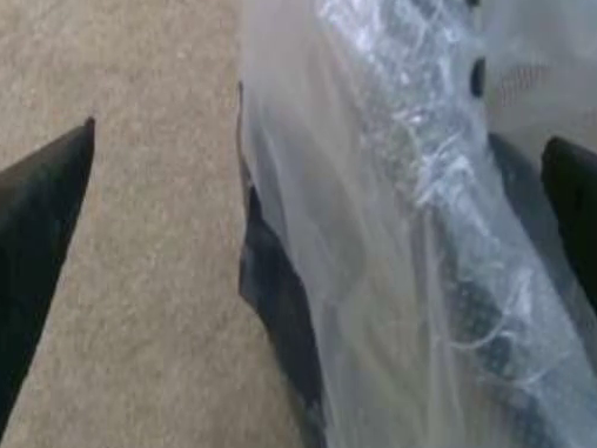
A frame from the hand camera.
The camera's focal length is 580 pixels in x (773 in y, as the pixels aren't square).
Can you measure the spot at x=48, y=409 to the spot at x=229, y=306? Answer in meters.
0.107
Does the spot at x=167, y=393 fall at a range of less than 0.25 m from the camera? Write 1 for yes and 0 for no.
0
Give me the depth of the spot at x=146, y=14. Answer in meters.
0.359
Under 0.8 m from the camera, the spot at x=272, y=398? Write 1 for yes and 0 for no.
1
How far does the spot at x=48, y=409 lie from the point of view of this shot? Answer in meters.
0.313
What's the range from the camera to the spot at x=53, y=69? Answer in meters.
0.344
